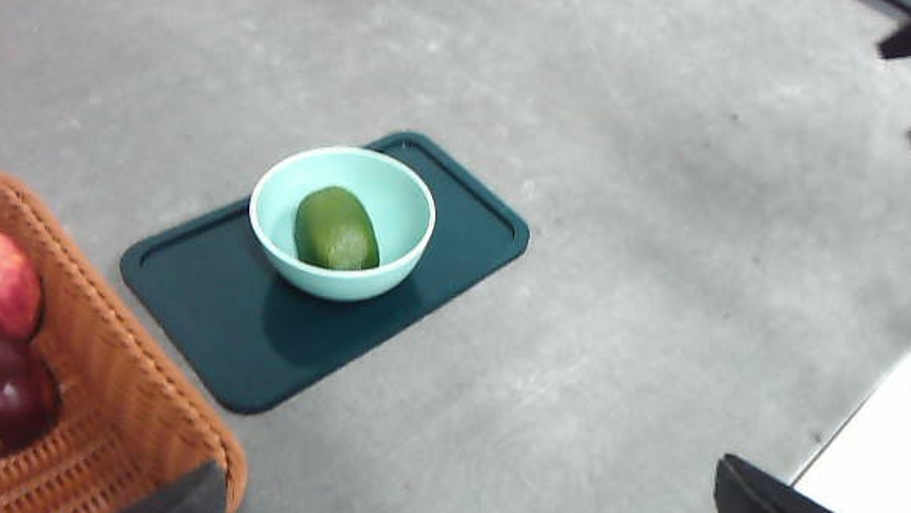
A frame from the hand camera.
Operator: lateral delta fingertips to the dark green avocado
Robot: Left by 93 millimeters
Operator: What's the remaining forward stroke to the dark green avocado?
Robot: 350 millimeters
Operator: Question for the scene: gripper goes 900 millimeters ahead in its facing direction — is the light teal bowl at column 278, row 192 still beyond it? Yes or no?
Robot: No
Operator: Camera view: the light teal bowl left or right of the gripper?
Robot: Left
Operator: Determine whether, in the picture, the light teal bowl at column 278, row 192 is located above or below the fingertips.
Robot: Above
